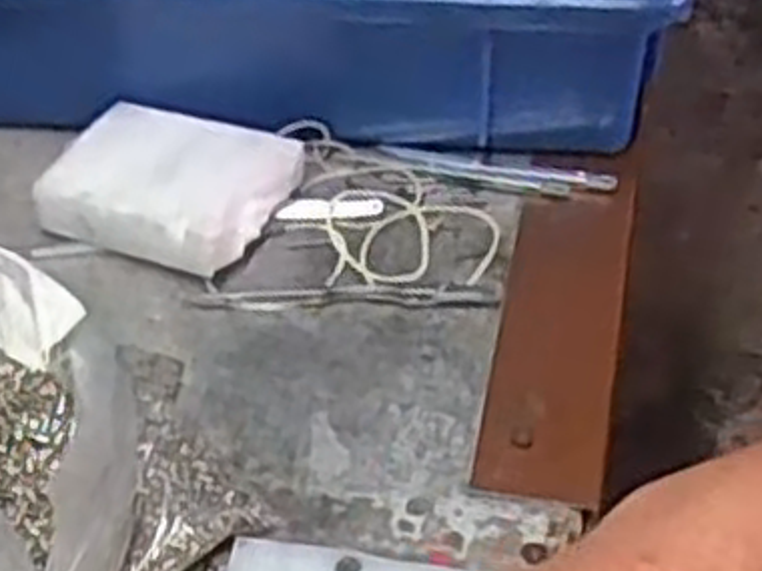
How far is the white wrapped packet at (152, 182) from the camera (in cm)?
49.3
